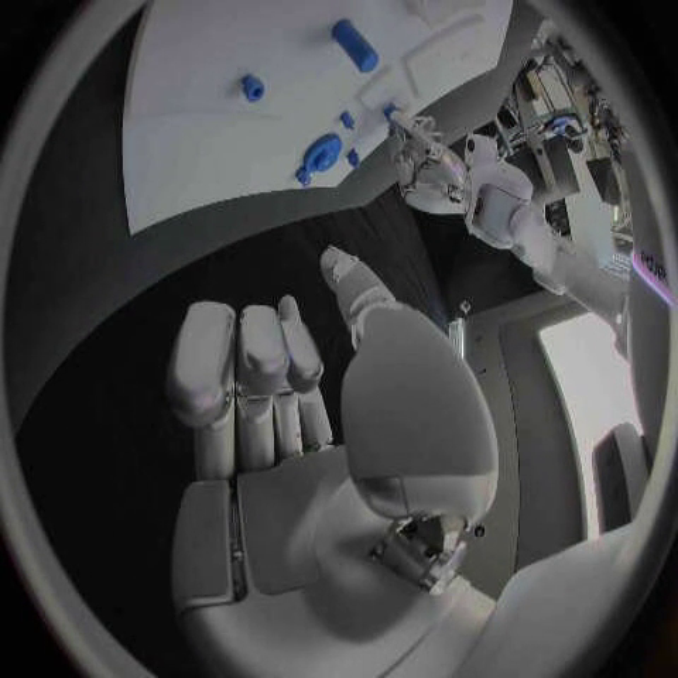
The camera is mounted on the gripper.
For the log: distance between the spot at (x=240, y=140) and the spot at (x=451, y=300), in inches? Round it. ~117 inches
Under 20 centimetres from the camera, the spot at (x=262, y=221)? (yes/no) No
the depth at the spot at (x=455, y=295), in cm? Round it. ~244 centimetres
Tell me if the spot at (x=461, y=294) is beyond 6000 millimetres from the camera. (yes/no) No
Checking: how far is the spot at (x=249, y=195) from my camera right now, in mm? ~226 millimetres
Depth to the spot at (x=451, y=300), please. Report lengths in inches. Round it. ~98 inches
